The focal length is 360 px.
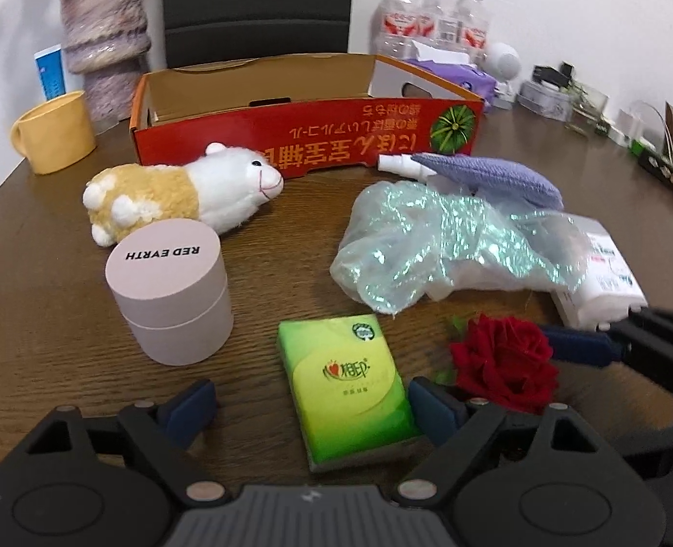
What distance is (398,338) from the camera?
0.612 ft

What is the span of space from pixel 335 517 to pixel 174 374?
0.135m

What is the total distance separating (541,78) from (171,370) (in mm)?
856

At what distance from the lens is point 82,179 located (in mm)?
301

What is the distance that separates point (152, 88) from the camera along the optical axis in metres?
0.373

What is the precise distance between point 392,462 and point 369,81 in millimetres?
512

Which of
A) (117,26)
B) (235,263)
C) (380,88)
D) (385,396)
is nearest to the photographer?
(385,396)

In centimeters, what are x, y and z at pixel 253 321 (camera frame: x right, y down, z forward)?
(-4.4, 2.5, 18.7)

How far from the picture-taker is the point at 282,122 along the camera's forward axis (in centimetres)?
26.2

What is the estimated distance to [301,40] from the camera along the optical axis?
16.62 inches

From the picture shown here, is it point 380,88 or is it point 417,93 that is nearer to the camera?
point 417,93

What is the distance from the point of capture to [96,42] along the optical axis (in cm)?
33.0

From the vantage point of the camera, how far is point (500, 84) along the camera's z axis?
59.1cm

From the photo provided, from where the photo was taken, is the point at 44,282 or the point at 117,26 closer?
the point at 44,282

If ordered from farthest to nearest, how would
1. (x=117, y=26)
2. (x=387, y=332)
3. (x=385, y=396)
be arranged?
(x=117, y=26) > (x=387, y=332) > (x=385, y=396)

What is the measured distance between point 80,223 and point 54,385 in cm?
16.0

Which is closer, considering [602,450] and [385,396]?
[602,450]

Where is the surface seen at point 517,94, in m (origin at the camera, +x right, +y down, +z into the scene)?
(0.409, -0.404, 0.669)

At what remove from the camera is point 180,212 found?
18.5 cm

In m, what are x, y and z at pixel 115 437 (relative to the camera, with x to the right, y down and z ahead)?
(-0.059, 0.043, 0.076)

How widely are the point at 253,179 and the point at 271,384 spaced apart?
13.0 centimetres

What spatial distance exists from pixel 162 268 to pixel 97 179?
0.117 meters

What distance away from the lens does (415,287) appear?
0.171m
